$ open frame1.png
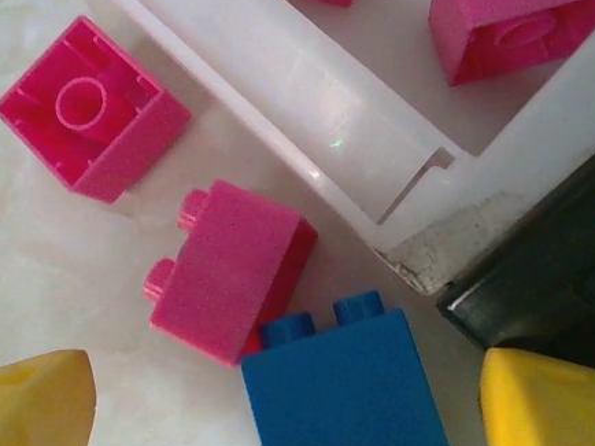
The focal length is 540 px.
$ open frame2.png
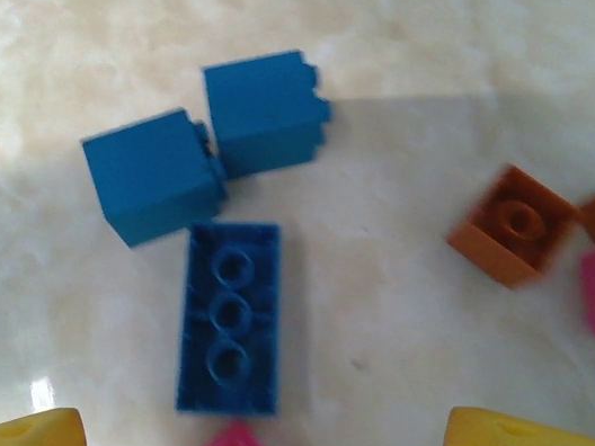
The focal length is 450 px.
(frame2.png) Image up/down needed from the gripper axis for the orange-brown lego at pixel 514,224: up
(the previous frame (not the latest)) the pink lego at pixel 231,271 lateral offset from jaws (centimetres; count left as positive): +1
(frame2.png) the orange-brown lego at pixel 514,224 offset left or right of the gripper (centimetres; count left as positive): -9
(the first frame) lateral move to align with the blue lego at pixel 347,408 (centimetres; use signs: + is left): -1
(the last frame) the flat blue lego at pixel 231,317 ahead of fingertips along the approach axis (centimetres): 6
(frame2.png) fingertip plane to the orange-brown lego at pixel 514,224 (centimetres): 8
